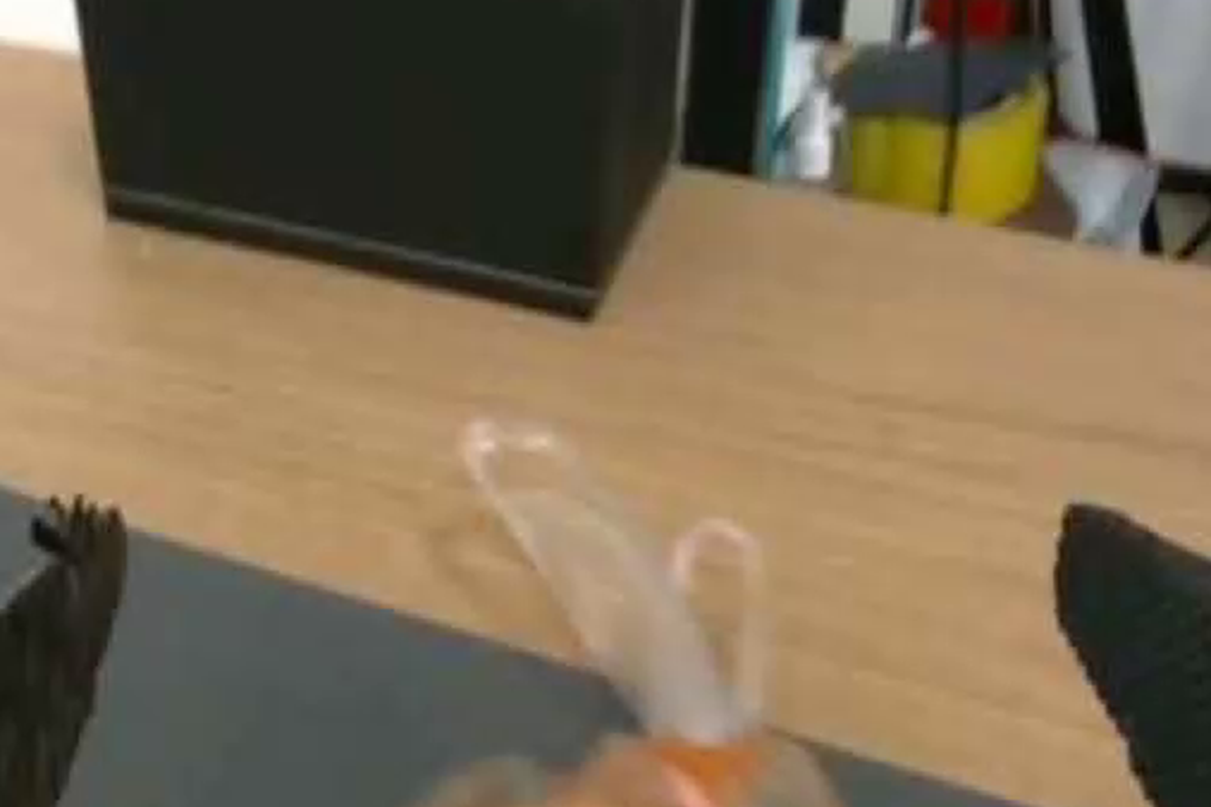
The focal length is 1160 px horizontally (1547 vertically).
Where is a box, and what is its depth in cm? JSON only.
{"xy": [380, 41], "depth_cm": 37.0}
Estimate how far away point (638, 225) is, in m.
0.402
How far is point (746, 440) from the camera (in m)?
0.324
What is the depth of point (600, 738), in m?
0.251
